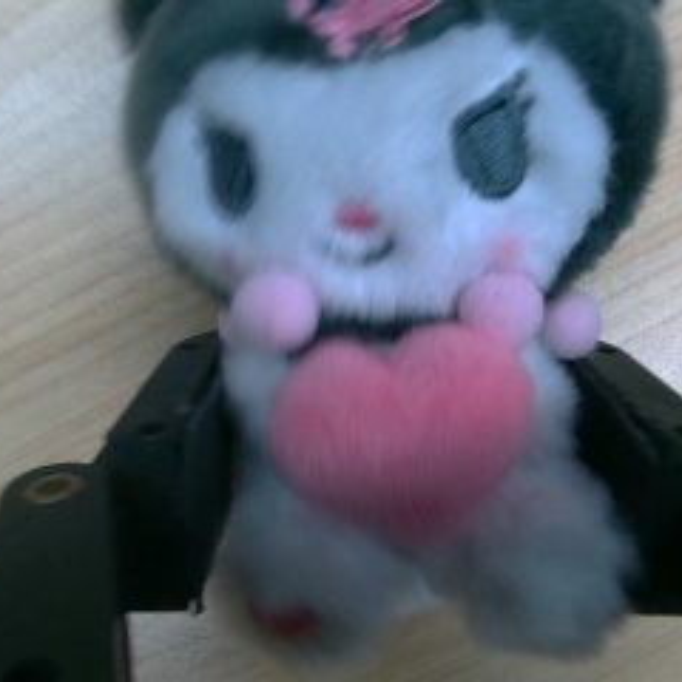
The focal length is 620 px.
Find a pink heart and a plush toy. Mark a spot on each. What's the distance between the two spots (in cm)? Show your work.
Pink heart: pixel (402, 427), depth ≈ 6.1 cm
Plush toy: pixel (396, 149), depth ≈ 7.4 cm
Offset across the image ≈ 3.2 cm
Depth offset = 7.4 - 6.1 = 1.3 cm
Distance = √(offset across the image² + depth offset²) = √(3.2² + 1.3²) = 3.5 cm
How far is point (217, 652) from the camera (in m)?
0.120
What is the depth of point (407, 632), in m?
0.121
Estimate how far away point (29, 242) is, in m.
0.115
